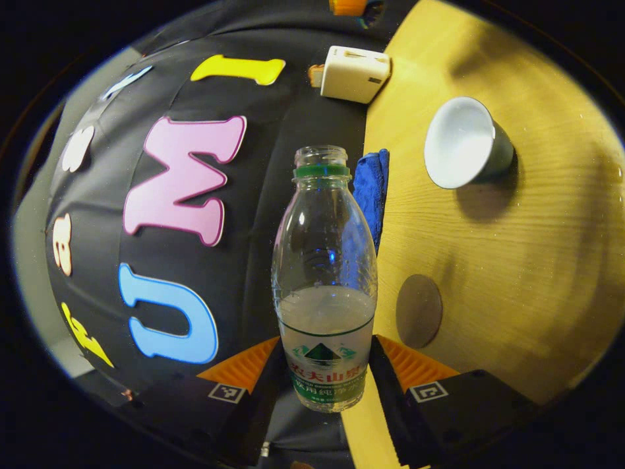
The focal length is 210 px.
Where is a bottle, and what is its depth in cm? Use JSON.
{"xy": [323, 256], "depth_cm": 9.6}
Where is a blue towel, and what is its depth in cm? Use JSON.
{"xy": [372, 165], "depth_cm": 34.9}
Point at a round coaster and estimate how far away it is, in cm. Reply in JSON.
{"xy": [419, 299], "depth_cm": 19.2}
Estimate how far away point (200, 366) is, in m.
0.462
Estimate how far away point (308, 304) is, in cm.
9.8
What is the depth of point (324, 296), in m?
0.097
